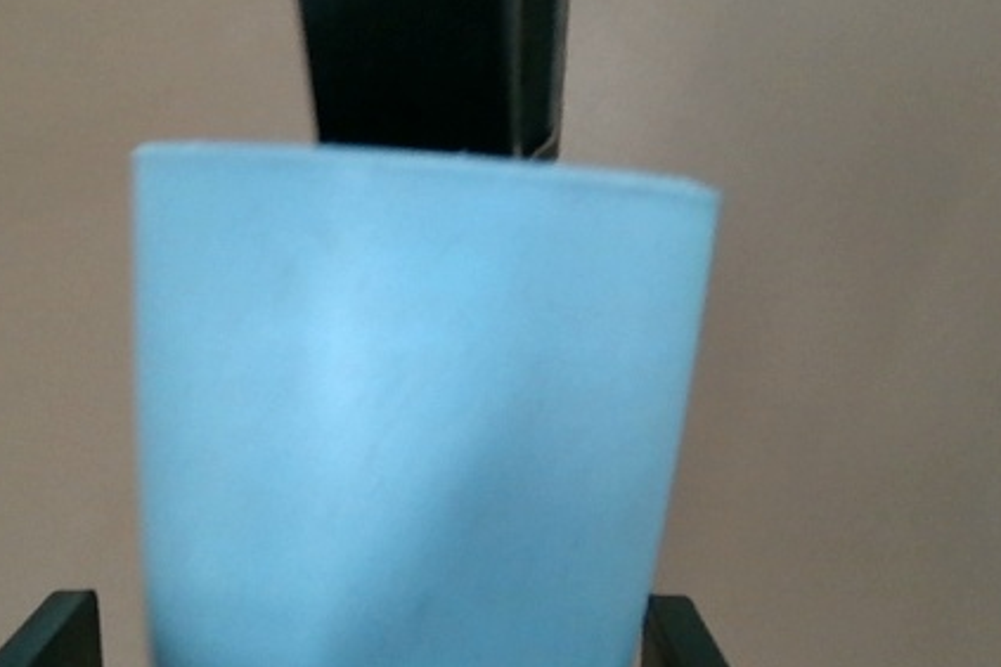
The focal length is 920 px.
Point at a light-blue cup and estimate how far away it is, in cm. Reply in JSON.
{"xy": [412, 363], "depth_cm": 11.0}
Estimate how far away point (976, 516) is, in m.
0.555
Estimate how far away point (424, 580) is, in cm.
11.6
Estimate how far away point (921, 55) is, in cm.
63.5
